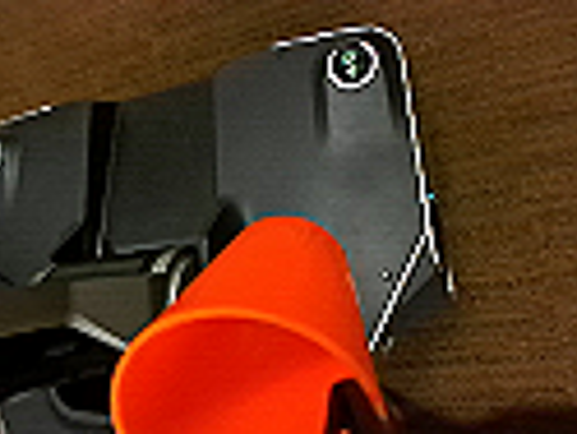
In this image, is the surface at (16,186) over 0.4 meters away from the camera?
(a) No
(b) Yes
b
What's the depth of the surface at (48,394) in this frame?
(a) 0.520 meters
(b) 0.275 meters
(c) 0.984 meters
a
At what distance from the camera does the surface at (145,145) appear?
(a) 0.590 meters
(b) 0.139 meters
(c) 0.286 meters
a
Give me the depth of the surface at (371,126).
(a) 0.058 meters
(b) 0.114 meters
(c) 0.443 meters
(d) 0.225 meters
c
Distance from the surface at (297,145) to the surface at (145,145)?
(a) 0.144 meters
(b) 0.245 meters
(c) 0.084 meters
b
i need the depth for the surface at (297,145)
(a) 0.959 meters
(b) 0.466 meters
b
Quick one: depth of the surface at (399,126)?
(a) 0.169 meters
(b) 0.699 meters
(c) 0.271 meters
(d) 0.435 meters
d
